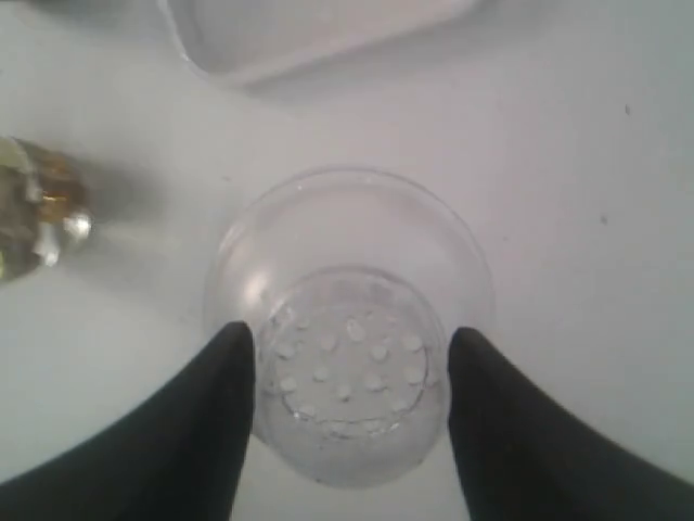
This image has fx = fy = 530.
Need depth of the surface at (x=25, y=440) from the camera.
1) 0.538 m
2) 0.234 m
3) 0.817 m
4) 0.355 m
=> 4
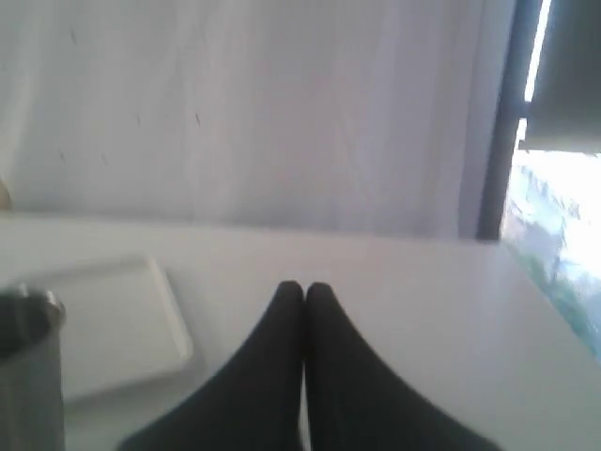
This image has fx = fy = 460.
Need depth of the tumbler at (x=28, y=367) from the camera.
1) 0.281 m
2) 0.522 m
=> 1
